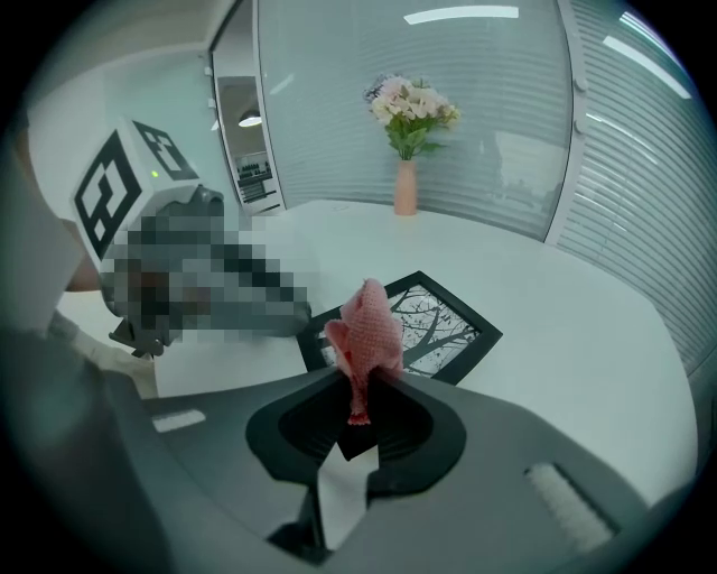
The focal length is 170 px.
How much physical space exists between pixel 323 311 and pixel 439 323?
0.381 feet

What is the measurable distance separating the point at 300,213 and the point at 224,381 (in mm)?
476

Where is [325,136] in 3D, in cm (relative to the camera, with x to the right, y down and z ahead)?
(-11.6, -49.4, 45.0)

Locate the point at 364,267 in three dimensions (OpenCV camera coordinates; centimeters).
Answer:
(0.6, -2.4, 23.1)

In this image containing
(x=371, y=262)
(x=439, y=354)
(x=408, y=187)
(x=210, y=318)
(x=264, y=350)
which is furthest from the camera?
(x=408, y=187)

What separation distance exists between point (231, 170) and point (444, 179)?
160.4 centimetres

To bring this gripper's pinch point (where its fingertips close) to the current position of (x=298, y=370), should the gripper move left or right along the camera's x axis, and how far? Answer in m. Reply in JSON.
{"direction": "left", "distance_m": 0.044}

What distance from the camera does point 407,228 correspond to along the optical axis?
0.323m

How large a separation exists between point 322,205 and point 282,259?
0.334 metres

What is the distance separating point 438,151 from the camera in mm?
318

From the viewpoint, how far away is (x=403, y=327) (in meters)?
0.143

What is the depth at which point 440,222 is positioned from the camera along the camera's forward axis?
0.338 metres

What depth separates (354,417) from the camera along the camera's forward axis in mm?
98

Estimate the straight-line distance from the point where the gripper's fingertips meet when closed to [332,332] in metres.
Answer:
0.025

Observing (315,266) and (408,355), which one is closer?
(408,355)

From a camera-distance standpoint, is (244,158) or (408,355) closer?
(408,355)

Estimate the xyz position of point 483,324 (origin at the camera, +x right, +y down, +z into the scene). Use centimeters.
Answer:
(11.2, 3.6, 13.3)

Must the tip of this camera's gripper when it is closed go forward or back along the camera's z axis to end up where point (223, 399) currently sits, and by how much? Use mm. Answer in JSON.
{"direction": "back", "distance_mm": 58}

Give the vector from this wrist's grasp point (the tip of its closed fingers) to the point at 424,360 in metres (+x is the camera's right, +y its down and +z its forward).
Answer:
(0.056, 0.005, 0.012)

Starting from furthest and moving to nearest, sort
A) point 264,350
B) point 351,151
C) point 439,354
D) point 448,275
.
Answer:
point 351,151, point 448,275, point 264,350, point 439,354

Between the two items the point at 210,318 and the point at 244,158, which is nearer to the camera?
the point at 210,318

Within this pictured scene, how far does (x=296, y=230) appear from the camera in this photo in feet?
1.211

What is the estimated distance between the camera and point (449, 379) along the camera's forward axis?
103 mm

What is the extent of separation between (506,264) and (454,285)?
0.118 meters

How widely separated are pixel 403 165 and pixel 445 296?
1.012ft

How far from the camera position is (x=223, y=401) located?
4.8 cm

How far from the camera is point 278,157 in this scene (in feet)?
2.072
